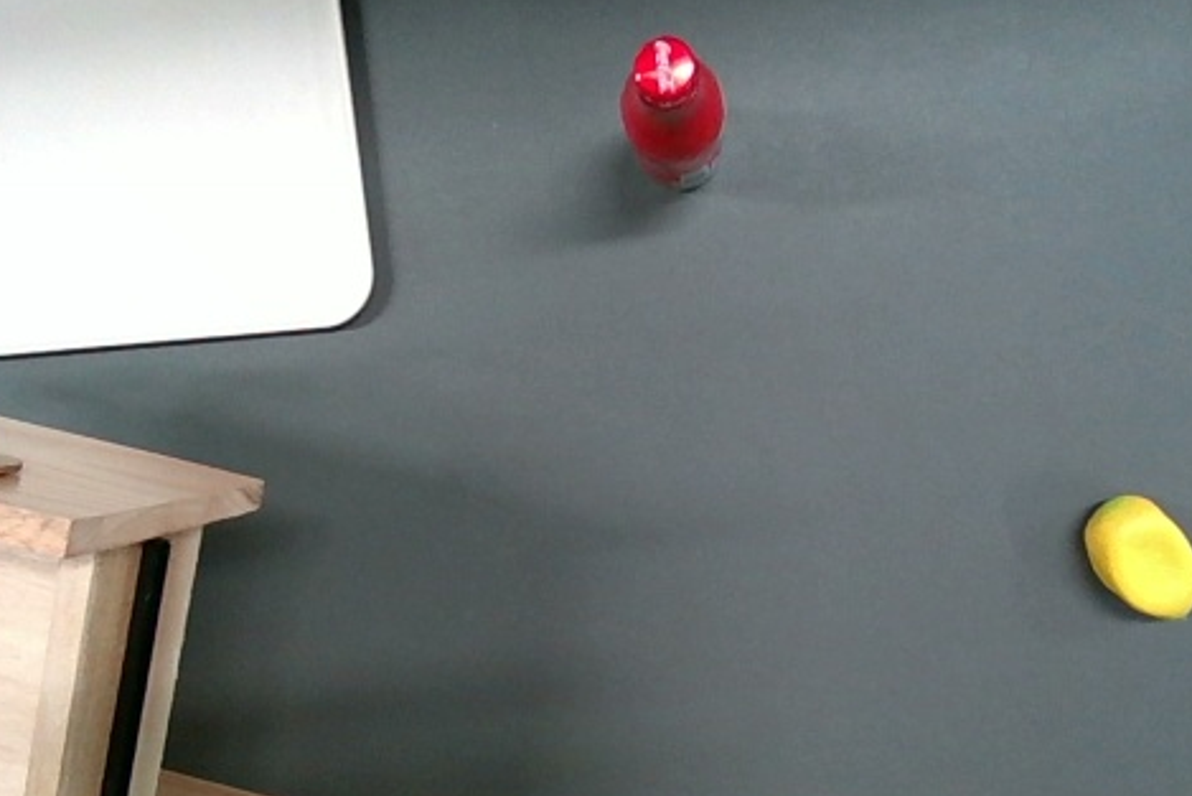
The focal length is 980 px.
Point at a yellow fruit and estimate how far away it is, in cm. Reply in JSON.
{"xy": [1142, 555], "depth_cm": 59.3}
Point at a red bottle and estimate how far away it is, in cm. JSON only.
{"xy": [674, 113], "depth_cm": 43.7}
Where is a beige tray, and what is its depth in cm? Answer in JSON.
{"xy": [85, 118], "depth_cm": 61.1}
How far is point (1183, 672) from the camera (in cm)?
64.4
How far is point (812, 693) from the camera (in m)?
0.66
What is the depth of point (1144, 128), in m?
0.59
